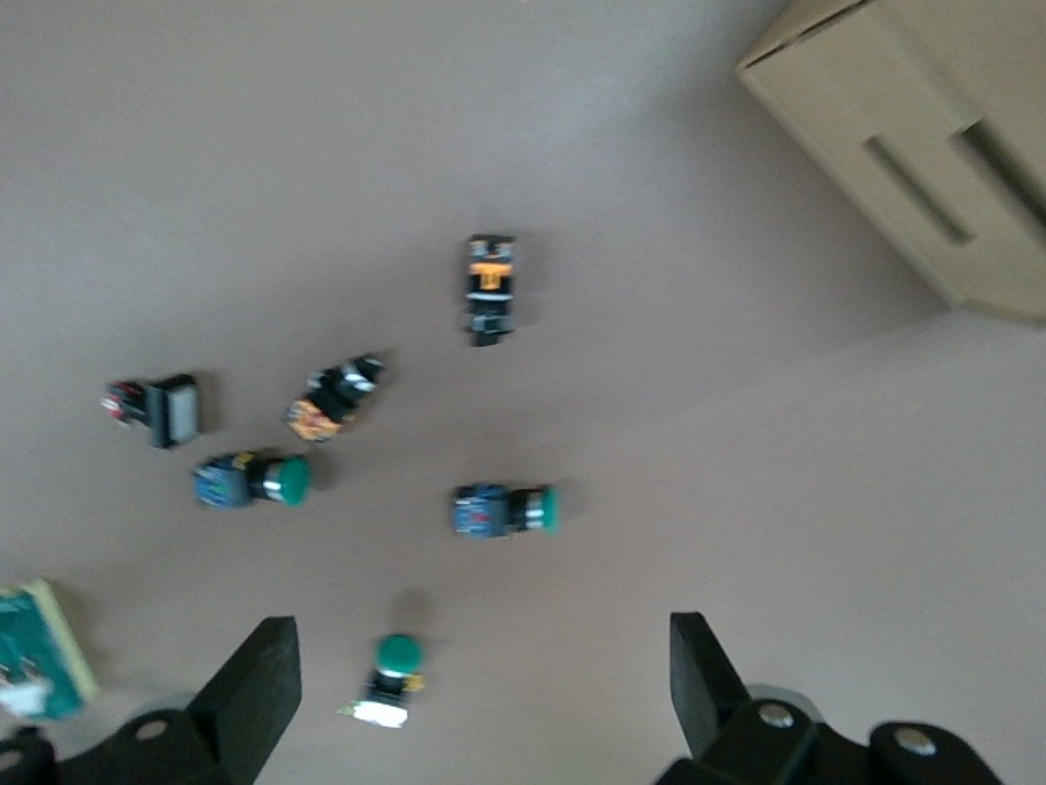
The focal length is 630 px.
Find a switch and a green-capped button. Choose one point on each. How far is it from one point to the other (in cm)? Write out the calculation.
Switch: at (38, 646), depth ≈ 52.4 cm
Green-capped button: at (394, 666), depth ≈ 52.6 cm
Gap in the image plane ≈ 29.8 cm
Depth gap = 52.6 - 52.4 = 0.2 cm
Straight-line distance = sqrt(gap in the image plane^2 + depth gap^2) = sqrt(29.8^2 + 0.2^2) = 29.8 cm
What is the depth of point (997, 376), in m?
0.479
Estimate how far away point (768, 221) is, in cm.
44.5
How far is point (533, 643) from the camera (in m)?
0.557
